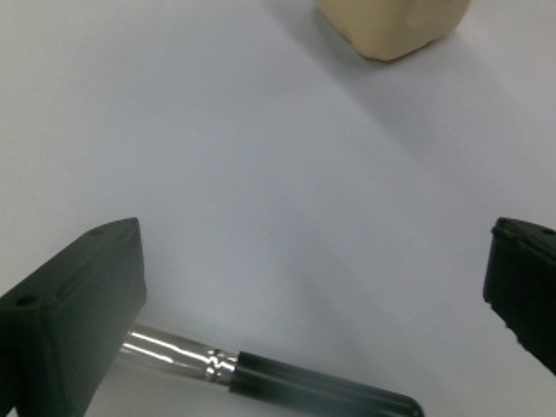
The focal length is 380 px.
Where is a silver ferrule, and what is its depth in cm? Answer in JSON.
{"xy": [157, 350], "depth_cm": 15.5}
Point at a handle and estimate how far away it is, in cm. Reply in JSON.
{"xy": [270, 381], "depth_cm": 15.2}
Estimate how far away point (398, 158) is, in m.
0.213
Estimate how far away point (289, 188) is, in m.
0.204
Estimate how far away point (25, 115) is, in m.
0.219
